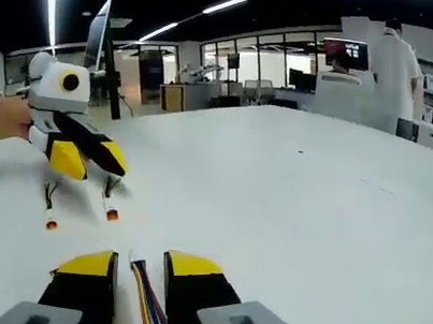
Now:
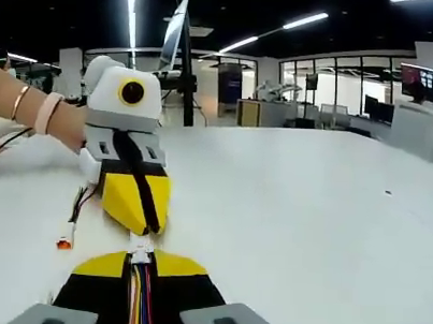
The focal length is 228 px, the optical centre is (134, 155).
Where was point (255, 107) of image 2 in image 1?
[178, 91]
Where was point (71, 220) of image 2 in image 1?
[49, 208]
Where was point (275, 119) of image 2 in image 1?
[199, 99]
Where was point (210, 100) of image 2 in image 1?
[132, 88]
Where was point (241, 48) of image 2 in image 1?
[161, 35]
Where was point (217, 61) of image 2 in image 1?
[137, 50]
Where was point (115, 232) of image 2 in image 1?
[84, 209]
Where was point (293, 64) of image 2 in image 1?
[214, 46]
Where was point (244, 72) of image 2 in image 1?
[165, 57]
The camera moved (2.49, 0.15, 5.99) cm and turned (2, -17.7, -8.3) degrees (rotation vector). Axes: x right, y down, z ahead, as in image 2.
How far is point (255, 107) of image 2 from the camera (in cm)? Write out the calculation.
In image 1: (178, 91)
Lens distortion: too large to triangulate
Depth by eye ≈ 438.7 cm
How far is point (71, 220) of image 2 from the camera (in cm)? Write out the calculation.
In image 1: (49, 208)
Lens distortion: too large to triangulate
Depth by eye ≈ 17.5 cm
